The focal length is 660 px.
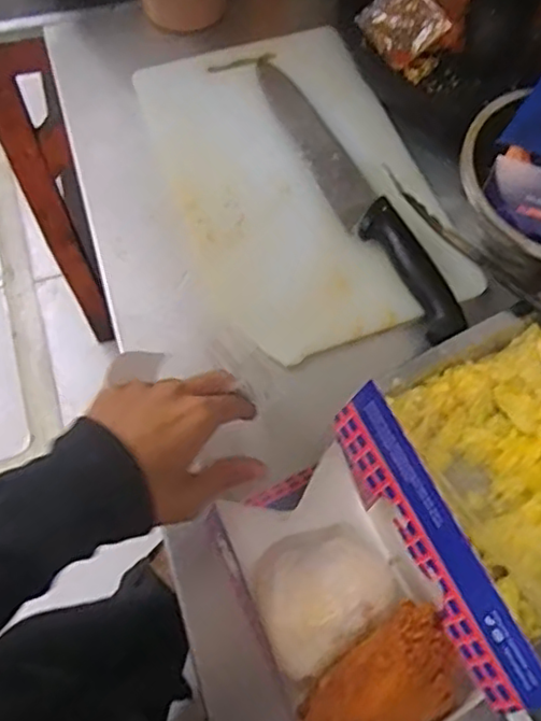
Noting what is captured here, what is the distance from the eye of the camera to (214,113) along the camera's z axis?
64.7 centimetres

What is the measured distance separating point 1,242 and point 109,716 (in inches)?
56.21

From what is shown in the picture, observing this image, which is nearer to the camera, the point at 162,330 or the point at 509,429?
the point at 509,429

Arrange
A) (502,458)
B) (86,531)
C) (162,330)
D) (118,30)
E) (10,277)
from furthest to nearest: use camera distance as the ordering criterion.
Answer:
(10,277), (118,30), (162,330), (502,458), (86,531)

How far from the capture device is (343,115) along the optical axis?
69.0 centimetres

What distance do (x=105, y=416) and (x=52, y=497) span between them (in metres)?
0.053

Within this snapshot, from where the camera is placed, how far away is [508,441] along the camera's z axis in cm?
50.8

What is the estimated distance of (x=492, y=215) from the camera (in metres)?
0.555

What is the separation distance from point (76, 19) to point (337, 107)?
0.315 metres

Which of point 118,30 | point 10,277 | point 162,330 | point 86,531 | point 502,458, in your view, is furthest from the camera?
point 10,277

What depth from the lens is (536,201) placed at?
1.780 ft

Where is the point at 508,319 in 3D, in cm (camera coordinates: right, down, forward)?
(18.9, -3.4, 52.2)

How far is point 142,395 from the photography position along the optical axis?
1.272 ft

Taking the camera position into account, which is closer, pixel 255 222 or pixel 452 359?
pixel 452 359

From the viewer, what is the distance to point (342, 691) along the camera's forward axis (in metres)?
0.408

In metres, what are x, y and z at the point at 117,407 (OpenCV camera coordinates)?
(-0.086, 0.025, 0.383)

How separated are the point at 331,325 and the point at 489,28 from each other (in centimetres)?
35.5

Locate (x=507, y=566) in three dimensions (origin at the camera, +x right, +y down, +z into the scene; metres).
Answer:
(0.167, 0.144, 0.483)

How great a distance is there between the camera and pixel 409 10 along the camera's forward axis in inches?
24.14

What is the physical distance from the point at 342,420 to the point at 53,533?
0.558 ft

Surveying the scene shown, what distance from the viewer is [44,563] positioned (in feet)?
1.118

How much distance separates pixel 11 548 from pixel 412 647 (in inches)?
9.14
